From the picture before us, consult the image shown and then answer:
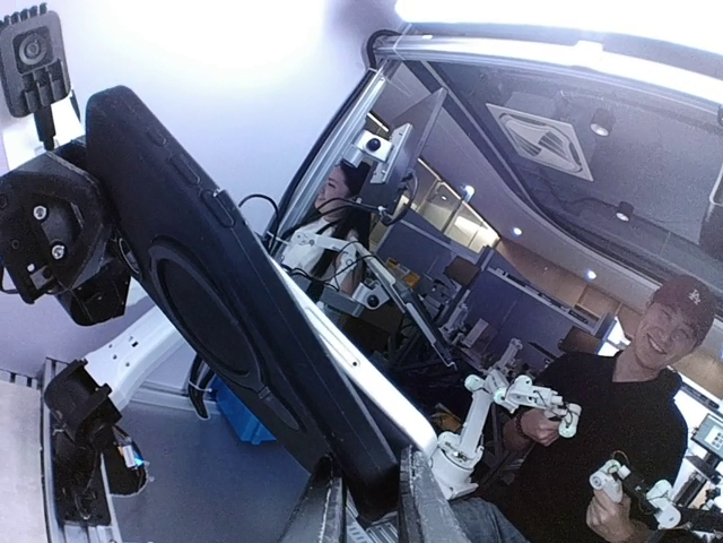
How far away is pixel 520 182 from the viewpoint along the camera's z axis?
4.31m

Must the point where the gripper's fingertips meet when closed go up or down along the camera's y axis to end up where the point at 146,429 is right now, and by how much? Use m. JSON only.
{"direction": "down", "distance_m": 0.199}

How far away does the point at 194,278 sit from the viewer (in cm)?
9.5

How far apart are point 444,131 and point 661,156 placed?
2.34 metres

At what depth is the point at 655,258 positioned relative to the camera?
3667mm

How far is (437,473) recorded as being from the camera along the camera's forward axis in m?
0.85

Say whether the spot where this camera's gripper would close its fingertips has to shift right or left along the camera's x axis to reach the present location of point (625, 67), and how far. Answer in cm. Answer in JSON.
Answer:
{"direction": "right", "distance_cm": 25.7}

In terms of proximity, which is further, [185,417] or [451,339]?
[451,339]

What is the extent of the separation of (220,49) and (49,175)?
475 mm

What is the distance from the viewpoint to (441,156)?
4514mm

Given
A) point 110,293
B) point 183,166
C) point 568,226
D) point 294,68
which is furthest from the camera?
point 568,226

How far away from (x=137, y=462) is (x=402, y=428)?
1.776ft

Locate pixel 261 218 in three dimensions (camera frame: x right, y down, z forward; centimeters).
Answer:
(-17.0, -8.9, 65.1)

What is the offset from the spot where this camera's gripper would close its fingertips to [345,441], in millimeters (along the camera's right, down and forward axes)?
(-5, -14, -13)

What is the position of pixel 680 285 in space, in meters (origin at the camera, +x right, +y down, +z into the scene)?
(0.711, 0.030, 0.696)

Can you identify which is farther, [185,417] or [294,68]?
[185,417]

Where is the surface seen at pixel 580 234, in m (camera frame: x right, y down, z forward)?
(2.707, -0.468, 4.467)

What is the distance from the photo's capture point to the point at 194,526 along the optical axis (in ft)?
1.39

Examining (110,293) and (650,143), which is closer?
(110,293)

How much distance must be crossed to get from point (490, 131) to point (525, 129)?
495 mm

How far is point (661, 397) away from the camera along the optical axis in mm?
719

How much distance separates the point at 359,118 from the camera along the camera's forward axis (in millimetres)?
644

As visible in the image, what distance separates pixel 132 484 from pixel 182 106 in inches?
20.85

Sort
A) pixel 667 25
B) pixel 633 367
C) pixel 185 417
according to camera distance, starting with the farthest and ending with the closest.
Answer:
pixel 633 367 > pixel 185 417 > pixel 667 25

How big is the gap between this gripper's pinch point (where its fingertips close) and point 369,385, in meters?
0.02

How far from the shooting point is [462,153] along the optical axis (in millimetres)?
4380

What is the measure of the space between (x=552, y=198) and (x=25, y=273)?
475.6 cm
